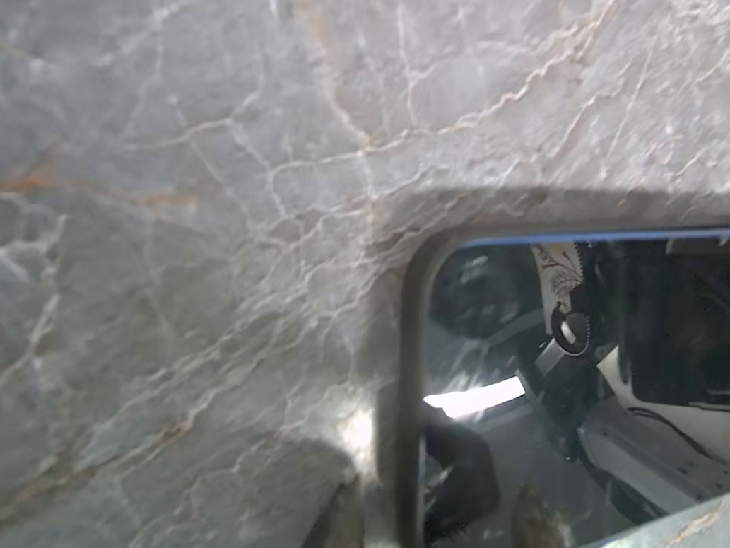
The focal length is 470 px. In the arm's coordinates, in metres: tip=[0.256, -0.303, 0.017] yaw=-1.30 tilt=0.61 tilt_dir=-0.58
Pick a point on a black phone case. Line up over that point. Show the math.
Black phone case: at (406, 404)
Going straight down, the gripper lands at: (420, 500)
Gap right in the picture: about 0.000 m
Gap up in the picture: about 0.018 m
Picture right, in the arm's axes = (cos(yaw), sin(yaw)) = (cos(-1.30), sin(-1.30)) = (0.267, -0.964)
Picture up, in the arm's axes = (-sin(yaw), cos(yaw)) = (0.964, 0.267)
Move = gap right * picture right + gap up * picture up = 0.000 * (0.267, -0.964) + 0.018 * (0.964, 0.267) = (0.017, 0.005) m
Goal = tip + move = (0.256, -0.303) + (0.017, 0.005) = (0.273, -0.298) m
Length of the move = sqrt(0.017^2 + 0.005^2) = 0.018 m
Lined up before moving (within 0.02 m)? 0.018 < 0.02, so yes
